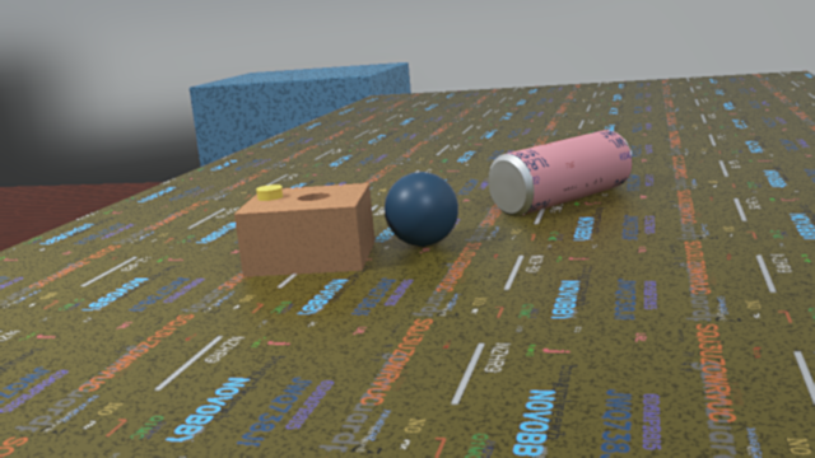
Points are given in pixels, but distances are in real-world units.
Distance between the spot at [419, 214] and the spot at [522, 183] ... 11.4 cm
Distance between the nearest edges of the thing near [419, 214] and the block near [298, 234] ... 1.3 cm
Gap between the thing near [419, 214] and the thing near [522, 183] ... 6.7 cm
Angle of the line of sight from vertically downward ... 75 deg
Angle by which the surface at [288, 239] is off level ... 90 deg
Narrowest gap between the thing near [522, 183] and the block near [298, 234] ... 11.3 cm
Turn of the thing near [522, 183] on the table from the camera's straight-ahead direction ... 54 deg
